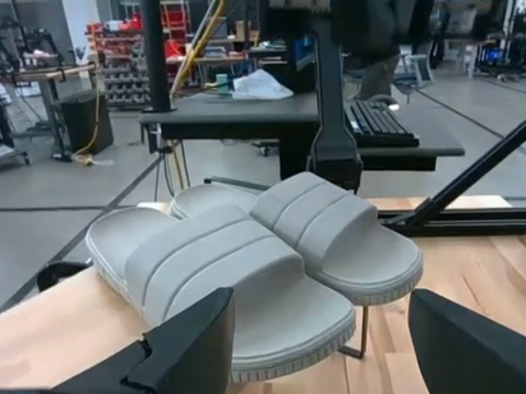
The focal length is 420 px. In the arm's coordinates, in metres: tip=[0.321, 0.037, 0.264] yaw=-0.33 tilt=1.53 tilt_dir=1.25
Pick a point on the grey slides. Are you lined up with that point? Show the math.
Grey slides: at (255, 260)
Spot straight below the gripper: below the picture
Error right in the picture ≈ -0.033 m
Error up in the picture ≈ 0.142 m
Picture right, in the arm's axes = (cos(yaw), sin(yaw)) = (cos(-0.33), sin(-0.33)) = (0.946, -0.324)
Picture up, in the arm's axes = (-sin(yaw), cos(yaw)) = (0.324, 0.946)
Move = error right * picture right + error up * picture up = -0.033 * (0.946, -0.324) + 0.142 * (0.324, 0.946) = (0.015, 0.145) m
Target = tip + move = (0.321, 0.037) + (0.015, 0.145) = (0.336, 0.182) m
Distance to move = sqrt(0.015^2 + 0.145^2) = 0.146 m
Lined up (within 0.02 m)? 0.146 >= 0.02, so no
